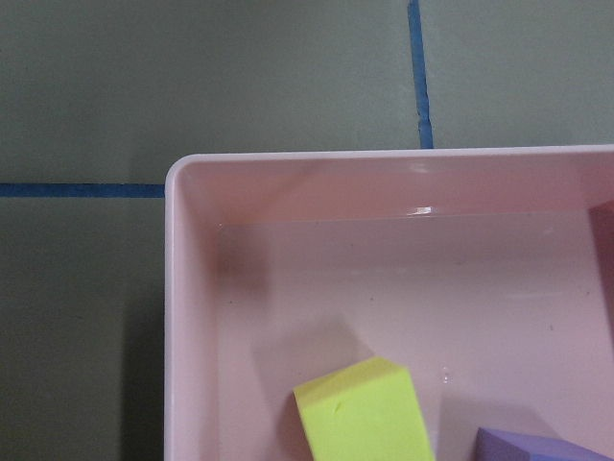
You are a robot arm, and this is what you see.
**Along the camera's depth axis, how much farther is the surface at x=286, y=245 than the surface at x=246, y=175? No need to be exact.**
78 mm

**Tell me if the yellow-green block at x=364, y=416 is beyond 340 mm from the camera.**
No

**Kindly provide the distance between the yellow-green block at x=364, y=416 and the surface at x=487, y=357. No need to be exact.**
119 mm

